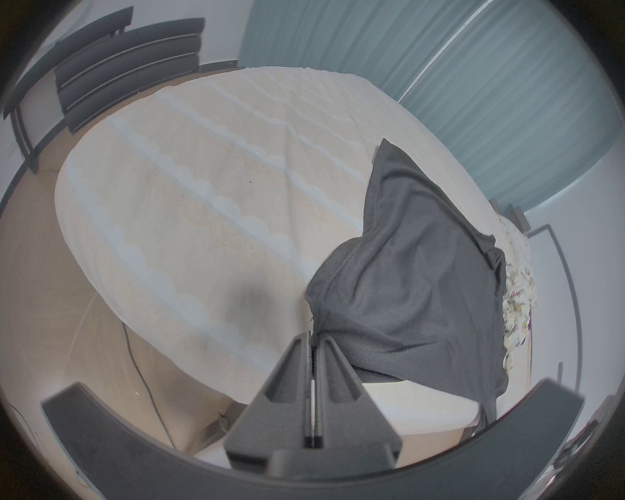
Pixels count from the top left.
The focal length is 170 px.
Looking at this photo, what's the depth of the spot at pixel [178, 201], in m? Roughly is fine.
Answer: The depth is 0.11 m.
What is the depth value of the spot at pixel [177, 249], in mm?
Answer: The spot at pixel [177, 249] sits about 101 mm away.
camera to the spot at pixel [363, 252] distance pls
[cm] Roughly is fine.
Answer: I'd estimate 16 cm.
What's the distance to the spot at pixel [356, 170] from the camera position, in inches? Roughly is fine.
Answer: The spot at pixel [356, 170] sits about 9 in away.
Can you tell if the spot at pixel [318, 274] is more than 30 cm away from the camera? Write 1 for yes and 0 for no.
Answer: 0
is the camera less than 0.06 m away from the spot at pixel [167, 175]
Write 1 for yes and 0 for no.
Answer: 0
